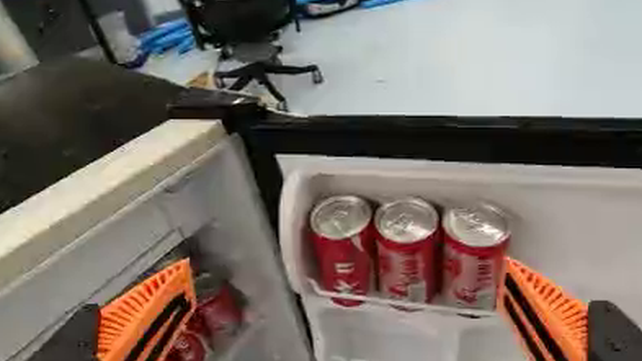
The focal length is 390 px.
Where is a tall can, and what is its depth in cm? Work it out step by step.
Position in the image: (409, 221)
Endpoints: (406, 198), (406, 299)
Span in the image = 299 - 198 = 101 px
Real span ≈ 9.3 cm
Distance = focal length * real span / span in the image = 390 * 9.3 / 101 = 35.9 cm
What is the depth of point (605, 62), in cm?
203.9
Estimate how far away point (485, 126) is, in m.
0.291
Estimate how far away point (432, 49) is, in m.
2.416
